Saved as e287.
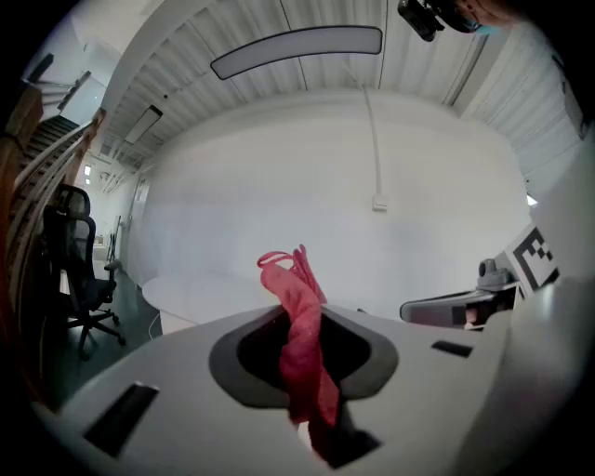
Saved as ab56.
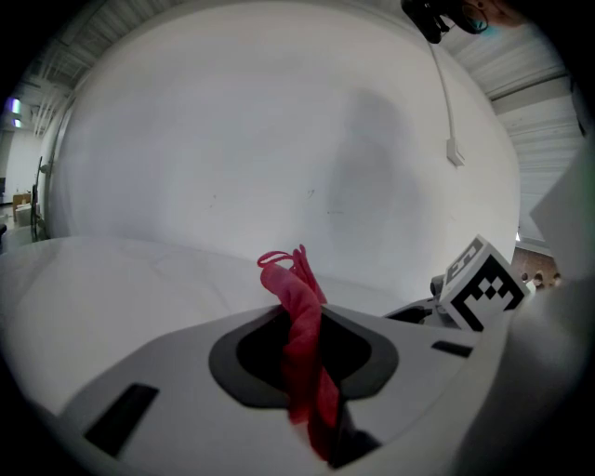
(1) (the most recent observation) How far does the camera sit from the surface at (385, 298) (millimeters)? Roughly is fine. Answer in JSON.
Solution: {"answer_mm": 371}
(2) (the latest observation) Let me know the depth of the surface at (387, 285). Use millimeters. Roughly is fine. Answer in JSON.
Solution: {"answer_mm": 396}
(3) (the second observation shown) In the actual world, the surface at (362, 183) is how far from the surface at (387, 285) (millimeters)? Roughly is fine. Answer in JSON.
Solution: {"answer_mm": 322}
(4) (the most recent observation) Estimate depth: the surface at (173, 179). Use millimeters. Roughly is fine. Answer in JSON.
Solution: {"answer_mm": 296}
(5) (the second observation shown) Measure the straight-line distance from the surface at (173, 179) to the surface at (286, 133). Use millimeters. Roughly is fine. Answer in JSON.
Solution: {"answer_mm": 332}
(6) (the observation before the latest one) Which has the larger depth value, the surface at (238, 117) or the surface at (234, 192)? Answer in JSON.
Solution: {"answer": "surface at (238, 117)"}
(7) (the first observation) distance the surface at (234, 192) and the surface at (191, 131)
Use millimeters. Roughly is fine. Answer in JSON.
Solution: {"answer_mm": 1629}
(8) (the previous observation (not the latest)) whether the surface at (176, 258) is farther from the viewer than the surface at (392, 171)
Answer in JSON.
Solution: {"answer": true}
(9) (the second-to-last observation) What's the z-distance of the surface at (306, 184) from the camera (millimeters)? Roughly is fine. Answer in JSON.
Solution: {"answer_mm": 892}
